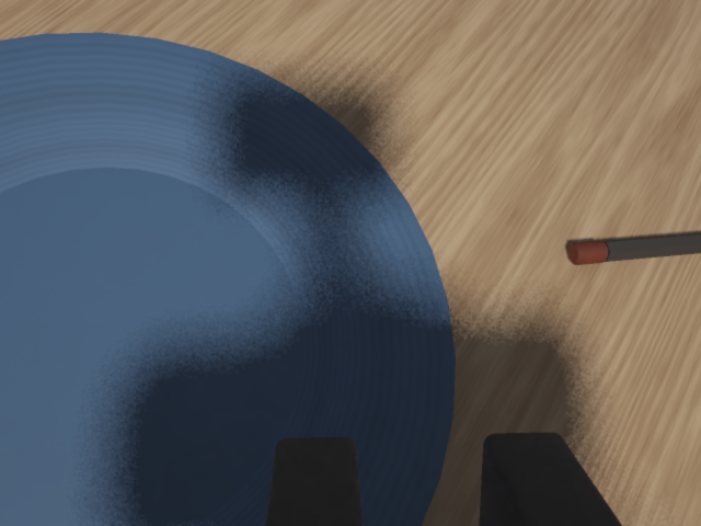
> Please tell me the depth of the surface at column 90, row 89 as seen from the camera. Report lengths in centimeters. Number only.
18.8
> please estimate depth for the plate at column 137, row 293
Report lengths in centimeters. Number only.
17.5
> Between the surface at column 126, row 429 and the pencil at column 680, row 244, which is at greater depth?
pencil at column 680, row 244
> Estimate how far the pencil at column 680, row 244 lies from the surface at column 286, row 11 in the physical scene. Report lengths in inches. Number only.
6.4
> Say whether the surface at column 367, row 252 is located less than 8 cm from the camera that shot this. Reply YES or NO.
NO
